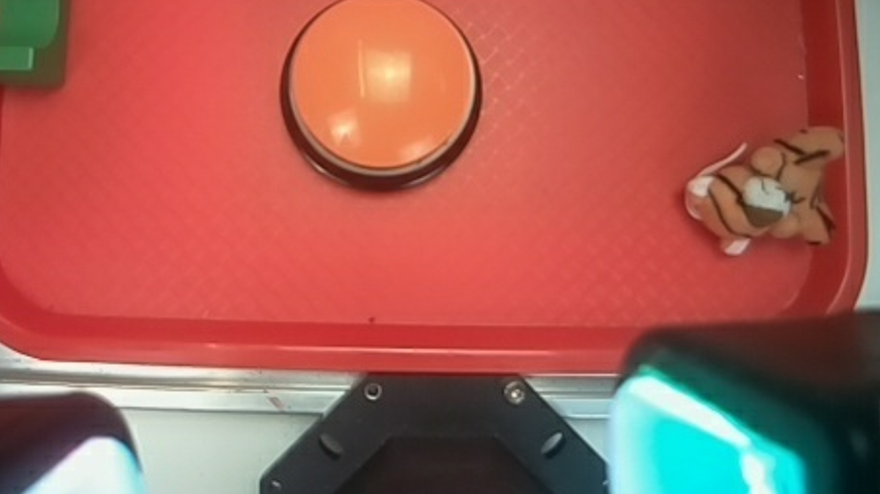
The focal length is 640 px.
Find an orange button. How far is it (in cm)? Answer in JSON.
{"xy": [377, 86], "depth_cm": 25.4}
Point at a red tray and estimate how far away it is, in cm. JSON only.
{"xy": [611, 289], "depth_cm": 28.6}
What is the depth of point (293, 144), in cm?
28.6
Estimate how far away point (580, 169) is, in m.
0.29
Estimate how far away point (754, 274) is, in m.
0.29
